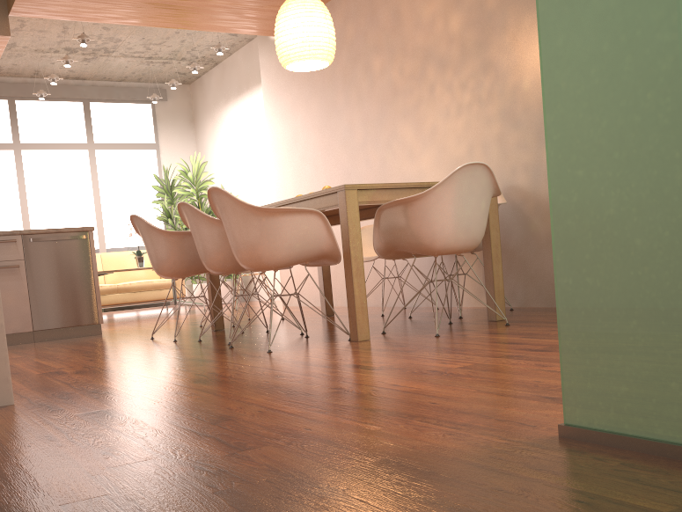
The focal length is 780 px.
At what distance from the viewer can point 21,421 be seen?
7.97 feet

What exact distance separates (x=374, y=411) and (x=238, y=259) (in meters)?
2.15

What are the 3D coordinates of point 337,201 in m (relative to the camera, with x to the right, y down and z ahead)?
(-0.02, -0.28, 4.11)

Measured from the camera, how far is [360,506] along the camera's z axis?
1.28 metres

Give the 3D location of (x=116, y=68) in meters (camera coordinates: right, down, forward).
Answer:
(-3.13, -2.60, 11.10)

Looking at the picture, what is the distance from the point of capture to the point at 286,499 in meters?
1.35

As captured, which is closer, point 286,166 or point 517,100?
point 517,100

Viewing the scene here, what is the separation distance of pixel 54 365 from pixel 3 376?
139 centimetres

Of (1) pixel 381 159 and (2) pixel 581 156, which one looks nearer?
(2) pixel 581 156

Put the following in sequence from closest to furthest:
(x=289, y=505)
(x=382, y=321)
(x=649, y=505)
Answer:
1. (x=649, y=505)
2. (x=289, y=505)
3. (x=382, y=321)

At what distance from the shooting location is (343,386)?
257 cm

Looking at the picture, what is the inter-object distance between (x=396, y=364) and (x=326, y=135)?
15.7 feet

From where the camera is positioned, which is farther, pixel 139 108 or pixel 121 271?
pixel 139 108

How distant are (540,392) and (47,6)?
607 centimetres

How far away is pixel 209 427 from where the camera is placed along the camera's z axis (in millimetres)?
2064

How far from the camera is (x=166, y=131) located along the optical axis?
1217 centimetres

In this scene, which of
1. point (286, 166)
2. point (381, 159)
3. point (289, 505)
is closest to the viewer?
point (289, 505)

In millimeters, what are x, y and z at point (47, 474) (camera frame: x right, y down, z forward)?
(-656, 487, 1693)

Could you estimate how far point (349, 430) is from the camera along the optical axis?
1.88 metres

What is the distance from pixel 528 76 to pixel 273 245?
91.4 inches

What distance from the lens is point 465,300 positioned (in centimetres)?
592

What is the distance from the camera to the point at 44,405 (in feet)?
9.01

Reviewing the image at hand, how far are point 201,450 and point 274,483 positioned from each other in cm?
39
